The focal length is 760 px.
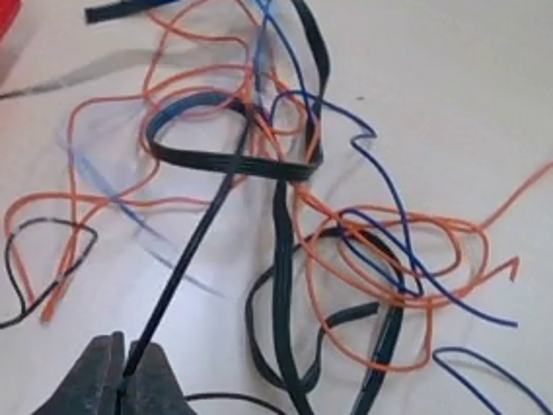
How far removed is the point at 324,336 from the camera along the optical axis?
12.40 inches

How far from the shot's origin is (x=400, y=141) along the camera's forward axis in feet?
1.199

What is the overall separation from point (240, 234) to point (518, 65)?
17.0 cm

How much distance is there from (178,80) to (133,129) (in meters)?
0.034

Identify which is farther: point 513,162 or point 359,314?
point 513,162

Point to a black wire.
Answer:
(184, 250)

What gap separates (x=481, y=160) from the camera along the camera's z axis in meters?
0.370

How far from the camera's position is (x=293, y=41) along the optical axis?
1.239 ft

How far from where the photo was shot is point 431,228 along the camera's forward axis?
13.69 inches

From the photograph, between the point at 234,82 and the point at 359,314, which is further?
the point at 234,82

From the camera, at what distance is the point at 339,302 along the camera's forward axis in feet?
1.060

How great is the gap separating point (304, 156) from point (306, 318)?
0.246 ft

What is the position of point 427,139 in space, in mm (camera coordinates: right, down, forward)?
(68, -31, 369)

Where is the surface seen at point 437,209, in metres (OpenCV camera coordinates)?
(0.070, 0.002, 0.353)

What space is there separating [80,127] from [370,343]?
15.6 cm

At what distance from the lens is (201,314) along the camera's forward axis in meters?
0.308

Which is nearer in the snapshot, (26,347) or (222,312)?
(26,347)

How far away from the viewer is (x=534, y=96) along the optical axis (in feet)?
1.290
